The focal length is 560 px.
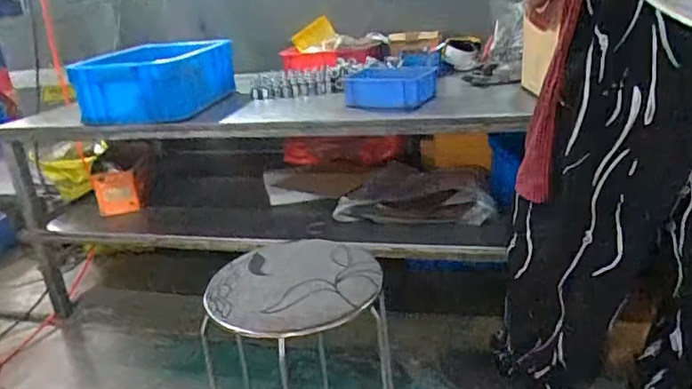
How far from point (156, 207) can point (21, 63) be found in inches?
33.18

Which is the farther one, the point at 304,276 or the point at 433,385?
the point at 433,385

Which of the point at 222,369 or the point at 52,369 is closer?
the point at 222,369

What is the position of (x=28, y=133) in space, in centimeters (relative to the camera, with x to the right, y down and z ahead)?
(-92.0, -17.6, 162.5)

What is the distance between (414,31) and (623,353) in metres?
1.13

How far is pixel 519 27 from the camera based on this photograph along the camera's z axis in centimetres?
165.2

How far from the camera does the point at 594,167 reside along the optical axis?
2.984 feet

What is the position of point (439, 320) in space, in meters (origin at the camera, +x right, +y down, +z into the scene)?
(0.263, 0.352, 1.572)

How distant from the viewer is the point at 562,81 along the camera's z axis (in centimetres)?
91.7

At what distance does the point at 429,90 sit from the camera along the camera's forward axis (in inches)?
55.43

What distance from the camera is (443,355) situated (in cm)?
157.0

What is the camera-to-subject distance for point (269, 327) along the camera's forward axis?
818 mm

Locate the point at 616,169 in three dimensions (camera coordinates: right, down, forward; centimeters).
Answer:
(42.3, -4.0, 87.6)

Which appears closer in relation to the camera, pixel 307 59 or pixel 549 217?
pixel 549 217

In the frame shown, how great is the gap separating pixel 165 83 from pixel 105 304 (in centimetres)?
86.1

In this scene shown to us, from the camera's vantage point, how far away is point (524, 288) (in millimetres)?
1108

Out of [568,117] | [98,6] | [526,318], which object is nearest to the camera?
[568,117]

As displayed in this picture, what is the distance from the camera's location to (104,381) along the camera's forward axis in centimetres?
151.5

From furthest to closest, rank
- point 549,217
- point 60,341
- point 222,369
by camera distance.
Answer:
point 60,341 → point 222,369 → point 549,217

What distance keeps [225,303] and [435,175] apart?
0.93 meters

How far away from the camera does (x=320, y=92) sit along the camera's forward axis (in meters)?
1.68

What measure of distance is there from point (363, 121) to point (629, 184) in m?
0.59

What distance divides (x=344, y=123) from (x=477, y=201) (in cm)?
41.3
